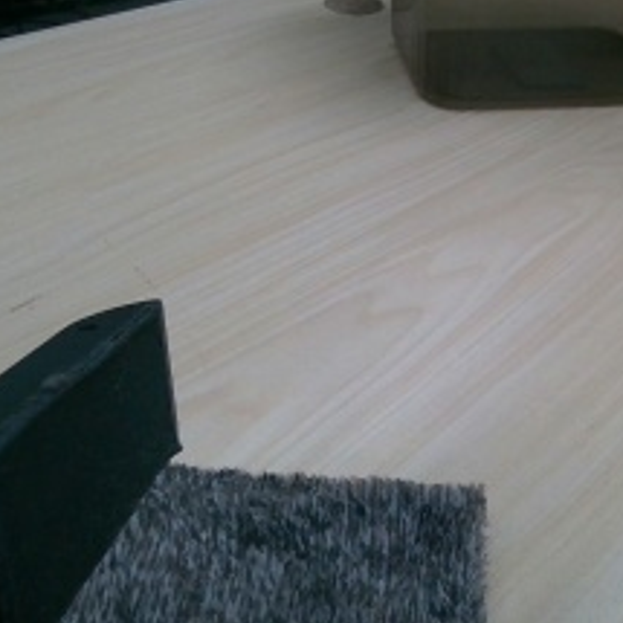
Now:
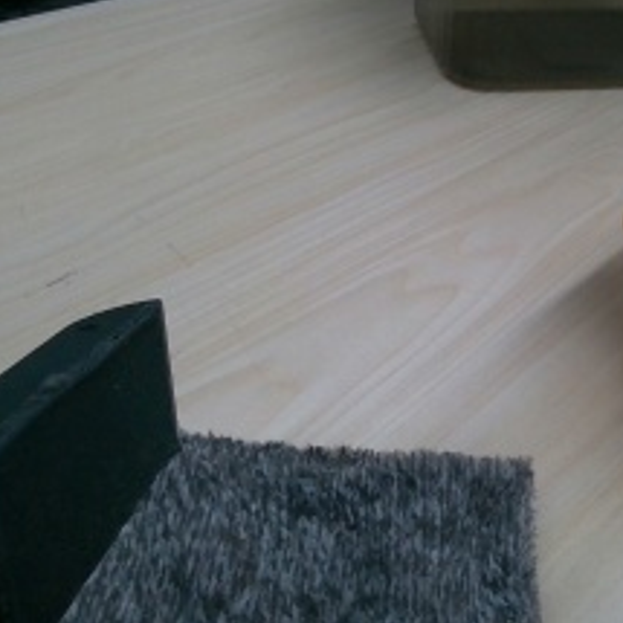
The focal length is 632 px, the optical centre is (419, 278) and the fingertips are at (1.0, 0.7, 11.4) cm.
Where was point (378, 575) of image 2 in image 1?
[323, 605]
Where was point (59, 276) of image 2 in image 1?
[24, 300]
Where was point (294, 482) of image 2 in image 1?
[244, 511]
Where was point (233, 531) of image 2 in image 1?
[181, 561]
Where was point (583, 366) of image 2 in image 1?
[545, 389]
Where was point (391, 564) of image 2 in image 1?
[337, 595]
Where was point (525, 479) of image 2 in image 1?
[476, 506]
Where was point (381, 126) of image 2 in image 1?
[354, 146]
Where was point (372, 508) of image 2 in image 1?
[322, 537]
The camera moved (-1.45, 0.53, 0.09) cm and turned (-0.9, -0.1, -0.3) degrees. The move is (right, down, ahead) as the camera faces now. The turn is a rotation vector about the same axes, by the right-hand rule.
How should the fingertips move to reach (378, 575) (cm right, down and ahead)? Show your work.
In image 1: (323, 605)
Lens distortion: small
Corrected for the turn = (323, 605) rotated by (0.9, 0.1, 0.3) degrees = (323, 592)
Parallax in x = 323 - 378 = -55 px
Pixels from centre = 323 - 419 = -96 px
Depth = (focal length * move right - pixels from centre * move ahead) / parallax = (632 * (-1.45) - (-96) * 0.09) / (-55) = (-916.4 - (-8.64)) / (-55) = -907.76 / (-55) = 16.5 cm
Right of the camera = (x - centre x) * depth / focal length = (378 - 419) * 16.5 / 632 = -1.1 cm
Down from the camera = (y - centre y) * depth / focal length = (575 - 278) * 16.5 / 632 = 7.8 cm
Offset = (right, down, depth) - fingertips = (-1.1, 7.8, 16.5) - (1.0, 0.7, 11.4) = (-2.1, 7.1, 5.1) cm
Between the fingers? no
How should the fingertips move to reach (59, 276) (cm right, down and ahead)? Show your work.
In image 1: (24, 300)
Lens distortion: small
Corrected for the turn = (24, 300) rotated by (0.9, 0.1, 0.3) degrees = (26, 288)
Parallax in x = 26 - 59 = -33 px
Pixels from centre = 26 - 419 = -393 px
Depth = (focal length * move right - pixels from centre * move ahead) / parallax = (632 * (-1.45) - (-393) * 0.09) / (-33) = (-916.4 - (-35.37)) / (-33) = -881.03 / (-33) = 26.7 cm
Right of the camera ~ -15.4 cm
Down from the camera ~ -0.1 cm
Offset = (right, down, depth) - fingertips = (-15.4, -0.1, 26.7) - (1.0, 0.7, 11.4) = (-16.4, -0.8, 15.3) cm
Between the fingers? no
